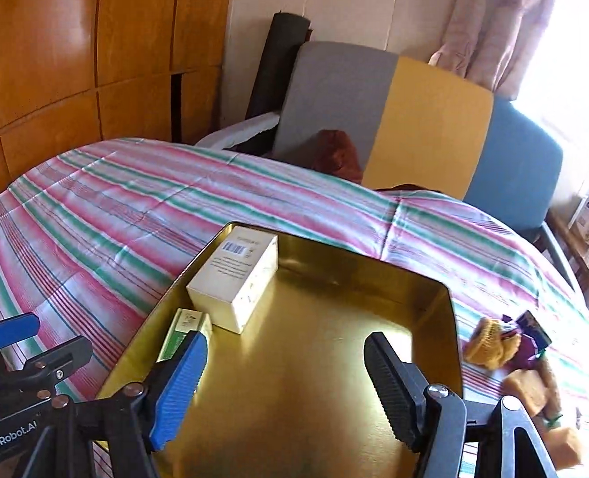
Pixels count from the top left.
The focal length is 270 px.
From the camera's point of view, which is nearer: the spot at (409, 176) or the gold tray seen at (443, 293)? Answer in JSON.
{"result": "gold tray seen at (443, 293)"}
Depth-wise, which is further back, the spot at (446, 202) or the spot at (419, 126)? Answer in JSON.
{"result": "spot at (419, 126)"}
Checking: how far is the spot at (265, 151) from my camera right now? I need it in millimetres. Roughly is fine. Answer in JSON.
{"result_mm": 1087}
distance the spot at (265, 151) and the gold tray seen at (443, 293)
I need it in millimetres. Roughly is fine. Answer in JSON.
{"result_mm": 955}
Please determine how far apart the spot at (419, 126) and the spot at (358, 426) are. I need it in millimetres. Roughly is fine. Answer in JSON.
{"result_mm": 929}
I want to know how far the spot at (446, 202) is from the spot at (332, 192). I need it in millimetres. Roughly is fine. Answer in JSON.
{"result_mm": 253}
